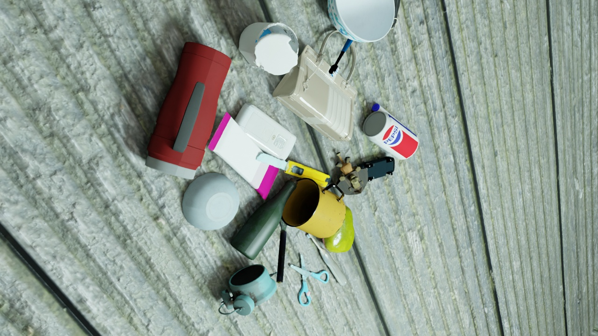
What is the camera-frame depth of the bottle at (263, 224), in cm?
82.4
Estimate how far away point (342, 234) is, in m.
0.927
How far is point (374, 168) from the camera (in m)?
0.975
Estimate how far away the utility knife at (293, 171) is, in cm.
85.0
